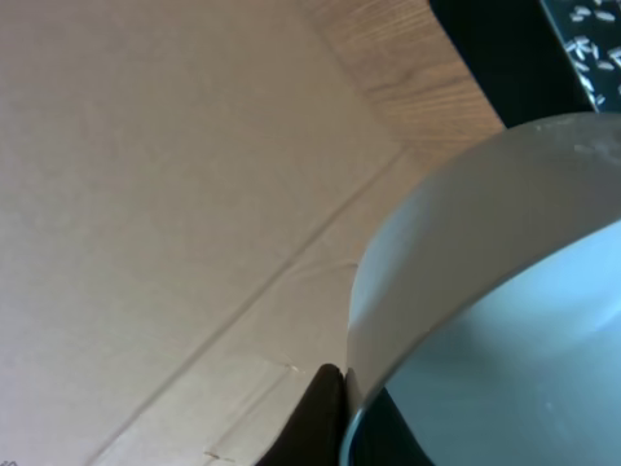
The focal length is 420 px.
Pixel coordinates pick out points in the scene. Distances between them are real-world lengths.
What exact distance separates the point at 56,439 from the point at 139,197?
218mm

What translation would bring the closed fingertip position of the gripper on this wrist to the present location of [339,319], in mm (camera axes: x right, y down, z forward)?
(23, 55, 340)

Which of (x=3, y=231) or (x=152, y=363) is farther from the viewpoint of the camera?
(x=152, y=363)

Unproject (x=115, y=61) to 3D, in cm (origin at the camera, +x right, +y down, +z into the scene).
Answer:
(-14.4, -12.8, 32.5)

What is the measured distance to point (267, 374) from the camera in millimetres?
423

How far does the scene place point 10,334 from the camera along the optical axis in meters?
0.343

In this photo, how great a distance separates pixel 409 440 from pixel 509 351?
3.70 inches

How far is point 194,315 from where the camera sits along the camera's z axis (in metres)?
0.386

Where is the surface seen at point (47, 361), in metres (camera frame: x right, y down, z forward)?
(-0.211, 0.104, 0.356)

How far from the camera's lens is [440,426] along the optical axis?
133mm

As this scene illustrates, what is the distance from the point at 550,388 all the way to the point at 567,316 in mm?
26

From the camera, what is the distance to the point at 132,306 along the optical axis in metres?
0.367

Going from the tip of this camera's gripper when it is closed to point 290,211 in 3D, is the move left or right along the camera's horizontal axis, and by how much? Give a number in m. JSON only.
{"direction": "left", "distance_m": 0.025}

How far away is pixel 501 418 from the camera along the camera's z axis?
0.135 m

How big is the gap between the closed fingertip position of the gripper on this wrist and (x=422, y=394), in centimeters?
5.3

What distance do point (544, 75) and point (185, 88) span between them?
0.867ft

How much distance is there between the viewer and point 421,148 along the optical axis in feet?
1.263

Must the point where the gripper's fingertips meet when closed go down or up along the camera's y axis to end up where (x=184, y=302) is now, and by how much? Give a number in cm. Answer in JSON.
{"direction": "down", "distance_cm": 2.7}

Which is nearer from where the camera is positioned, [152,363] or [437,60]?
[437,60]

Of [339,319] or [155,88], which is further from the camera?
[339,319]

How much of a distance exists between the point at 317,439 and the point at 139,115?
0.330 metres

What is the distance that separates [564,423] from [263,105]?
31.6cm

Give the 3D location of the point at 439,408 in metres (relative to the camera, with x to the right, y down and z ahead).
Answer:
(0.043, 0.058, 0.135)

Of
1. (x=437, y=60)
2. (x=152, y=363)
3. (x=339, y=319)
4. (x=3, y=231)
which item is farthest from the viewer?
(x=339, y=319)

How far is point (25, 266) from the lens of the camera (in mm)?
336

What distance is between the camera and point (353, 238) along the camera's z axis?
420mm

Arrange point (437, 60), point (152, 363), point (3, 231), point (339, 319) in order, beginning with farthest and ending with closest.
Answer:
point (339, 319) > point (152, 363) > point (3, 231) > point (437, 60)
